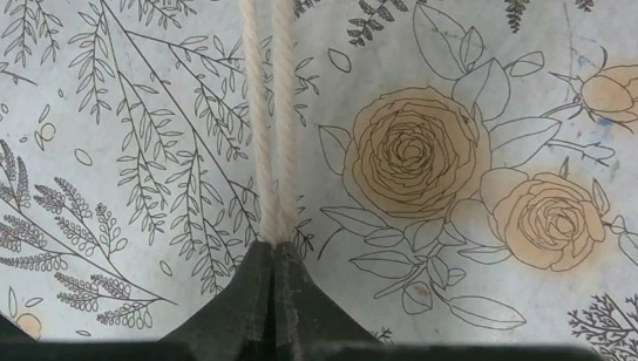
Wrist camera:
- camera-nearest of the spot at 549,252 and the spot at 4,196: the spot at 549,252
- sensor-to-spot at 619,115 distance: 144 millimeters
- viewer distance to the spot at 221,270: 155 millimeters
- measured depth of the spot at 493,122: 148 millimeters
